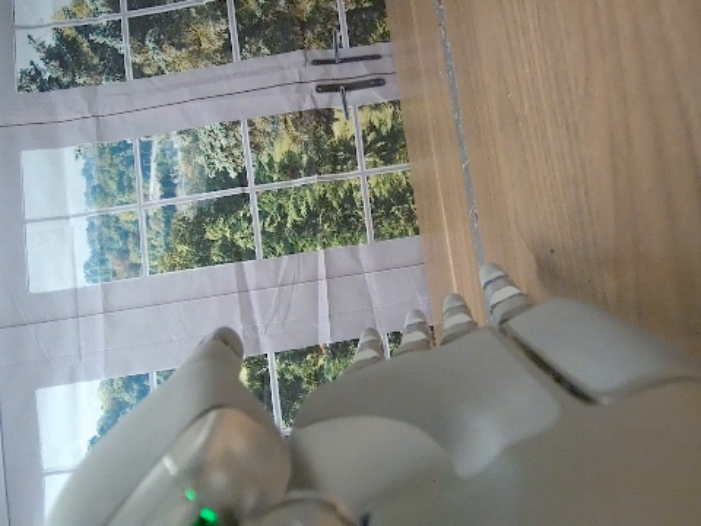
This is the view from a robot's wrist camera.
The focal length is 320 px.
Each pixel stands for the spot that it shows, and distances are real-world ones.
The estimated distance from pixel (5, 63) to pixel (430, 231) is 807 mm.
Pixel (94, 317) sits 559 mm from the camera.
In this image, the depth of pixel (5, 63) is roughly 607 mm.
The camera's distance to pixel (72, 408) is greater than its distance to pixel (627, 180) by 412 mm.
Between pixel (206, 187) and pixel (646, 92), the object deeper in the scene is pixel (206, 187).
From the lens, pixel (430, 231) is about 486 mm away.
